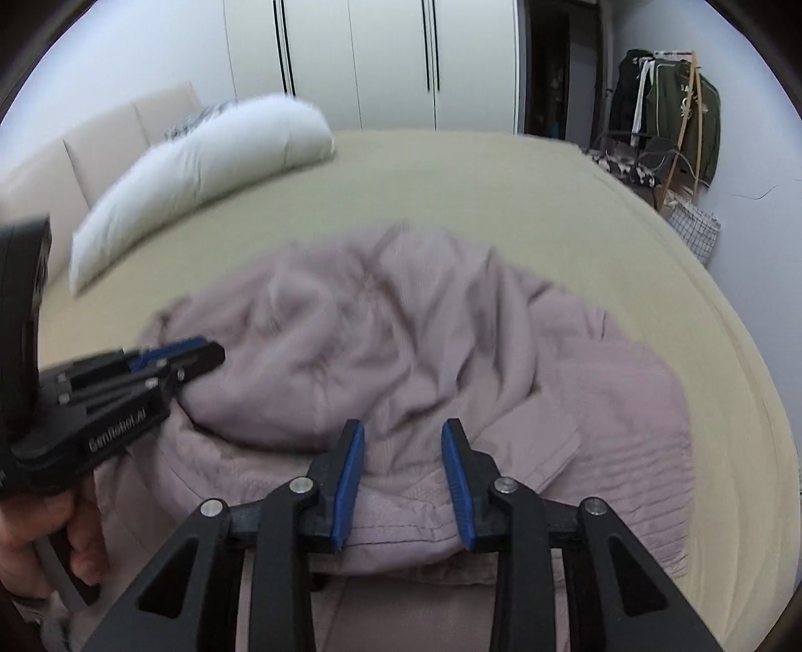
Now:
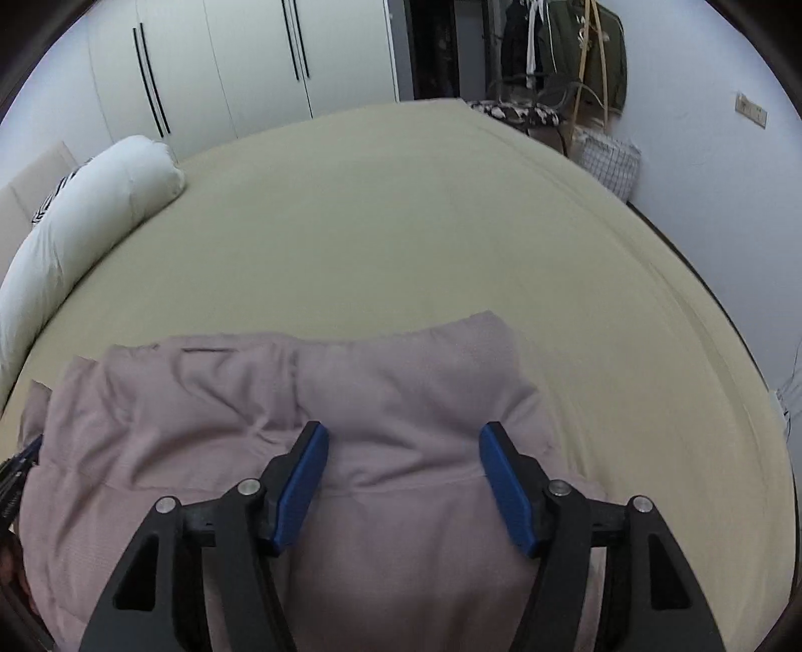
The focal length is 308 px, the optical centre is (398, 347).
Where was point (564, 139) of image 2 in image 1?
[657, 201]
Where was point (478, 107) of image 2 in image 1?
[587, 155]
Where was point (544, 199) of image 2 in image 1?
[642, 247]
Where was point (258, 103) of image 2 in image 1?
[388, 101]
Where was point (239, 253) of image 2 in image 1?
[413, 220]
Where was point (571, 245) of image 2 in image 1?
[657, 281]
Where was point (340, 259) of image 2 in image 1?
[504, 247]
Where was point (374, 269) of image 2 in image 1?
[530, 260]
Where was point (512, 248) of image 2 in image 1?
[620, 272]
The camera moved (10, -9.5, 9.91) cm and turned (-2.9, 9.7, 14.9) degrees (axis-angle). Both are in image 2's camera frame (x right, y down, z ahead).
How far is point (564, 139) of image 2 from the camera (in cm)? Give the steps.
Same point in image 1: (657, 201)
Lens distortion: too large to triangulate
Depth by eye ~ 124.6 cm
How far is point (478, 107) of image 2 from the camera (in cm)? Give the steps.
Same point in image 1: (587, 155)
Lens distortion: too large to triangulate
Depth by eye ~ 116.8 cm
